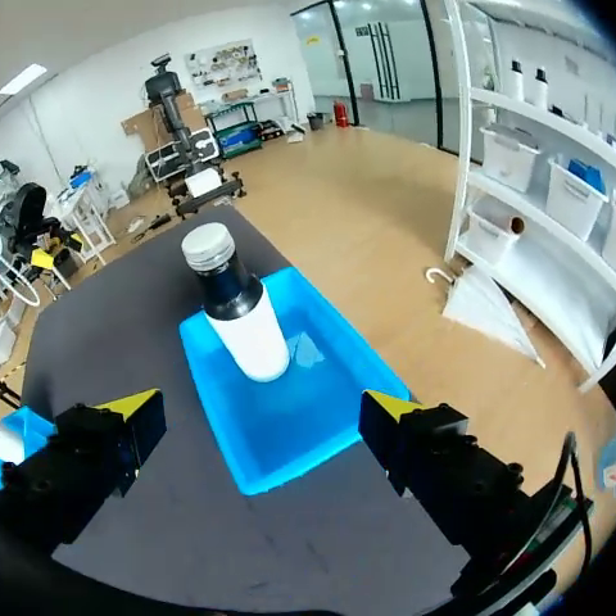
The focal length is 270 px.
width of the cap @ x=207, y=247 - 0.04 metres.
